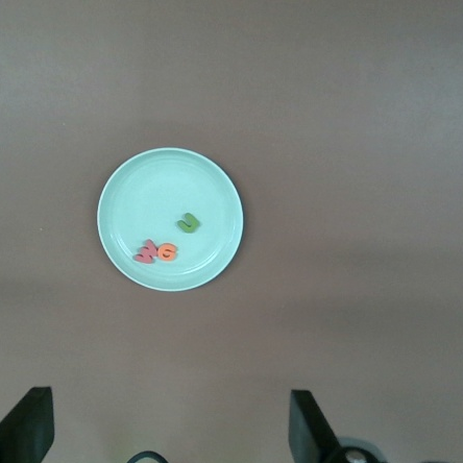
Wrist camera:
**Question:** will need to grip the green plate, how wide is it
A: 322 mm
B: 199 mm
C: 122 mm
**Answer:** B

